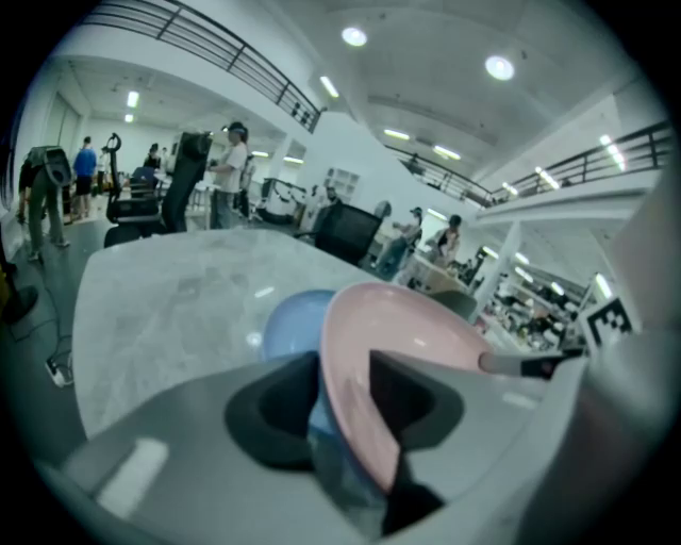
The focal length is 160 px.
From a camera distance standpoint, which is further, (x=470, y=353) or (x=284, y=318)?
(x=284, y=318)

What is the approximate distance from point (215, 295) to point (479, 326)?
13.822 ft

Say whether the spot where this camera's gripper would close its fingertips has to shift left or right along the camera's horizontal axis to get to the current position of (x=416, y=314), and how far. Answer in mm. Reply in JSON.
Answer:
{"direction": "right", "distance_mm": 82}

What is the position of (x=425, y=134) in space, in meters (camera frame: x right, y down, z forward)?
(3.653, -6.140, 5.247)

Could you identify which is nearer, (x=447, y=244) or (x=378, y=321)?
(x=378, y=321)

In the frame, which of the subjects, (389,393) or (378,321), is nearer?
(389,393)

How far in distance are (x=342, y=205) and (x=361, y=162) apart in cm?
316.0

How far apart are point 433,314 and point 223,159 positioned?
2294mm

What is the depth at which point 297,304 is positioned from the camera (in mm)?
249

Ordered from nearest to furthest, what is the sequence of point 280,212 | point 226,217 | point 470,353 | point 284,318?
point 470,353
point 284,318
point 226,217
point 280,212

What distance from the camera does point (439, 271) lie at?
62.69 inches

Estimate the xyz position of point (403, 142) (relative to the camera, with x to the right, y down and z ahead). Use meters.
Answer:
(2.967, -6.347, 6.135)

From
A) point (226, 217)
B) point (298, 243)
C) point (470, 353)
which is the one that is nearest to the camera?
point (470, 353)

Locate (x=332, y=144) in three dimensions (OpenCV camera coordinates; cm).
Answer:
(-25.6, -348.9, 361.0)

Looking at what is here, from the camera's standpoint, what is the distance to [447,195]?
14.606 ft

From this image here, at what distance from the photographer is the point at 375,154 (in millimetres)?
3455

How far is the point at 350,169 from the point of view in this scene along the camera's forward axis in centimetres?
367.0

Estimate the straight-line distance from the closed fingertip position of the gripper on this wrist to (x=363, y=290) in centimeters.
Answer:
6.1

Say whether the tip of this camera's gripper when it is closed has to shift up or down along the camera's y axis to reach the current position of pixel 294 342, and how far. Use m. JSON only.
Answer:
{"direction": "down", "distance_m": 0.034}

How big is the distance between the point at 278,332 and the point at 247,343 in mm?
42

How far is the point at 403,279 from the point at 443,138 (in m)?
7.560

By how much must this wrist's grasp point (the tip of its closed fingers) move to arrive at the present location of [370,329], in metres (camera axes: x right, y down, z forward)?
(0.020, 0.001, 0.040)

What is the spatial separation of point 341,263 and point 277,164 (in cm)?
432.1

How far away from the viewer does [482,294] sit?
261.6 centimetres

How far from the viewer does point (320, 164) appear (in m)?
3.805

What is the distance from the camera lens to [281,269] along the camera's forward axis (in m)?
0.374

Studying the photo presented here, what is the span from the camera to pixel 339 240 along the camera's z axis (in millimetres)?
1329
